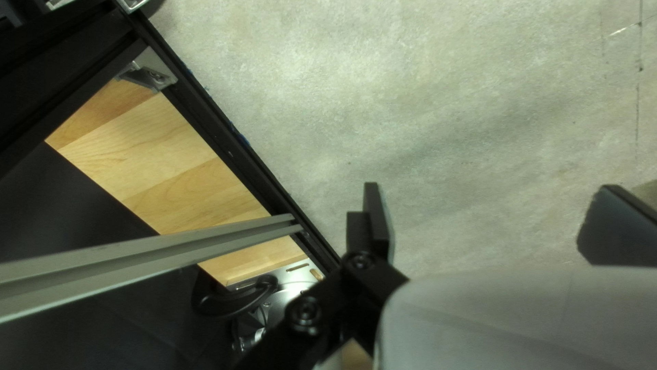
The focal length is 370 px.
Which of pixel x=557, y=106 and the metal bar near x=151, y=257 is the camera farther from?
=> pixel x=557, y=106
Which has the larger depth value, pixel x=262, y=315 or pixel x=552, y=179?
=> pixel x=262, y=315
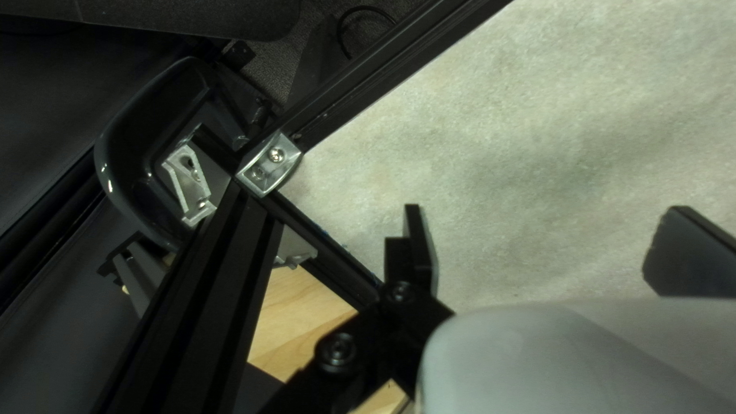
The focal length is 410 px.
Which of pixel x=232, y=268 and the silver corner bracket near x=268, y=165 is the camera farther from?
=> the silver corner bracket near x=268, y=165
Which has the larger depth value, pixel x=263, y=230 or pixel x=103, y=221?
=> pixel x=103, y=221
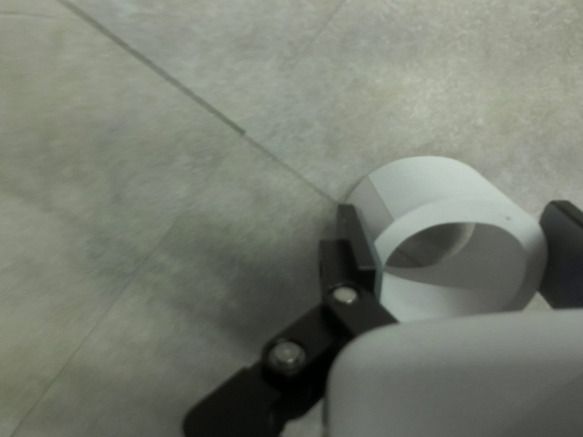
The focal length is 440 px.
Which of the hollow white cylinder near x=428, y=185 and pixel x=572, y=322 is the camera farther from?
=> the hollow white cylinder near x=428, y=185
